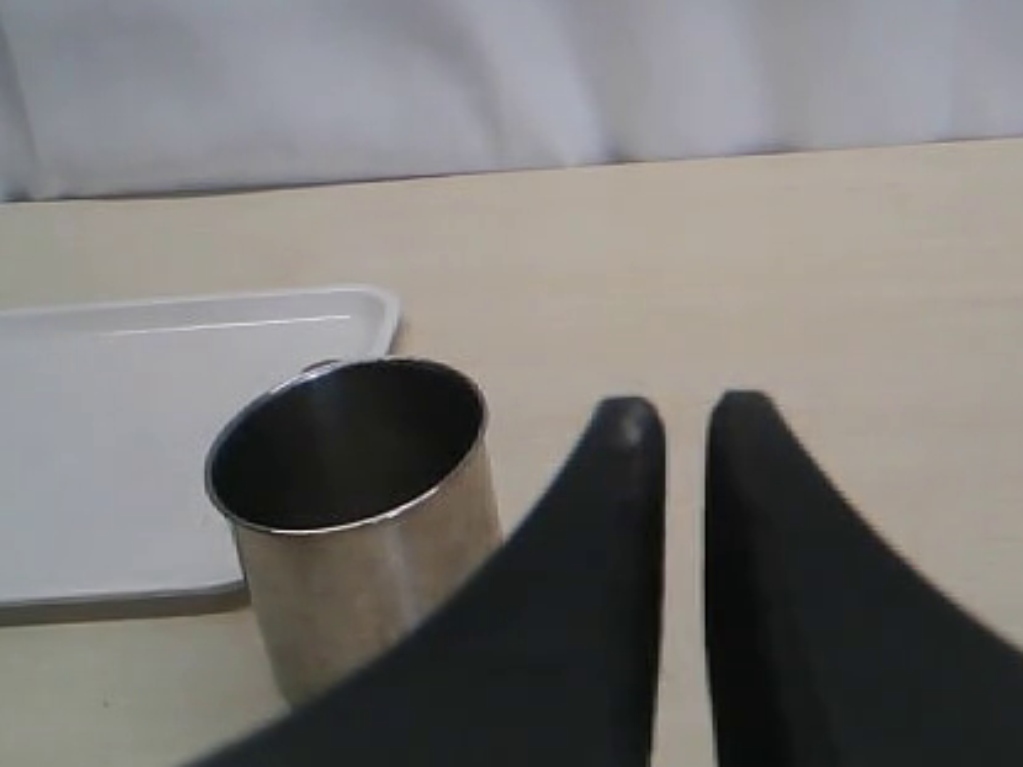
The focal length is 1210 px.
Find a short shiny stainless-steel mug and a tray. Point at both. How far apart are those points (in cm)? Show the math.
Short shiny stainless-steel mug: at (353, 477), depth ≈ 40.9 cm
Tray: at (30, 440), depth ≈ 51.7 cm
Difference across the image ≈ 16.1 cm
Depth difference = 51.7 - 40.9 = 10.8 cm
Total distance = √(difference across the image² + depth difference²) = √(16.1² + 10.8²) = 19.4 cm
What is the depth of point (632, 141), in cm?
71.8
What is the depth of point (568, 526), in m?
0.09
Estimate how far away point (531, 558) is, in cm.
8.4
